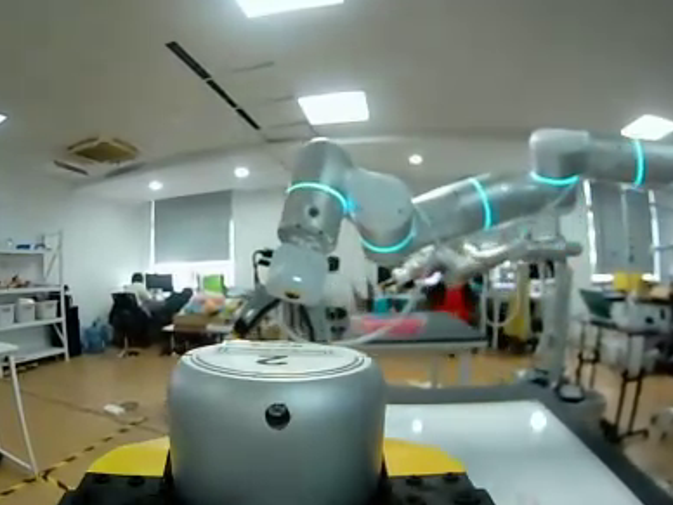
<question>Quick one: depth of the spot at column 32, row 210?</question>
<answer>Close to 3.62 meters.</answer>
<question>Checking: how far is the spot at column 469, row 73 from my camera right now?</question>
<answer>About 2.68 meters.</answer>
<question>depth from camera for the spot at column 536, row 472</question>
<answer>It's roughly 0.41 meters from the lens.</answer>
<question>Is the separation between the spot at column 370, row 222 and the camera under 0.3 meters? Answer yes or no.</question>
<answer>no</answer>
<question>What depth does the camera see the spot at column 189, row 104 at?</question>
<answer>2.98 meters or so.</answer>
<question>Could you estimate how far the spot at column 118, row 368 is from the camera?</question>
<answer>Looks like 3.52 meters.</answer>
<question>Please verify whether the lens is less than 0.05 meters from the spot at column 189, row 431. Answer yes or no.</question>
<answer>no</answer>
